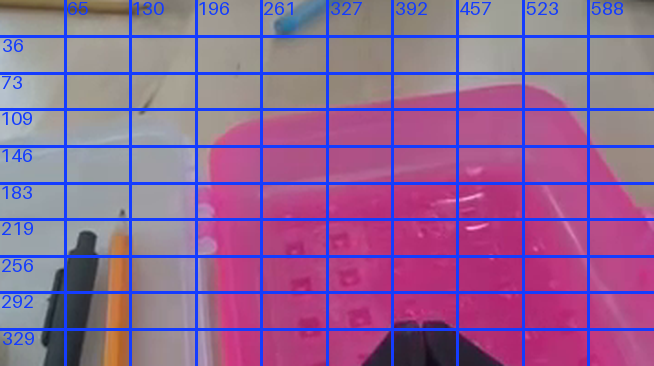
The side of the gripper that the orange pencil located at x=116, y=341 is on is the left.
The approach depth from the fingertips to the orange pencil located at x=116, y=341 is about 7.0 centimeters.
